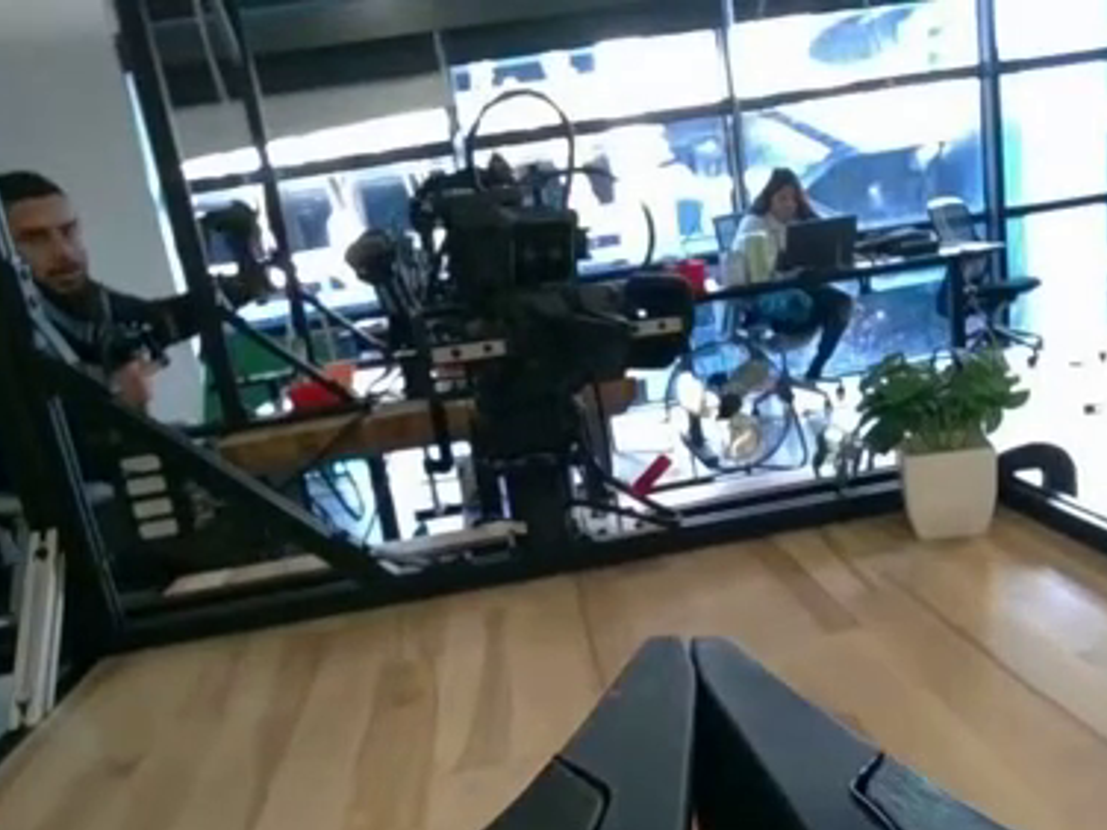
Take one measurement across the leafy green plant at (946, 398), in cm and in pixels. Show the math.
True size: about 11.3 cm
Edge pixels: (859, 416), (1018, 384)
Size in pixels = sqrt((1018 - 859)^2 + (416 - 384)^2) = 162 px
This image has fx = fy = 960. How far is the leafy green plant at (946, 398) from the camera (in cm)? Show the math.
Distance from the camera = focal length * true size / size in pixels = 960 * 11.3 / 162 = 67.0 cm
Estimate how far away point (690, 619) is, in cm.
64.9
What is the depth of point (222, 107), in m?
4.512
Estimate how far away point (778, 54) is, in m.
4.675
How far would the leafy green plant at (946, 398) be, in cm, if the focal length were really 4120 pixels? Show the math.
Distance from the camera = focal length * true size / size in pixels = 4120 * 11.3 / 162 = 287.4 cm
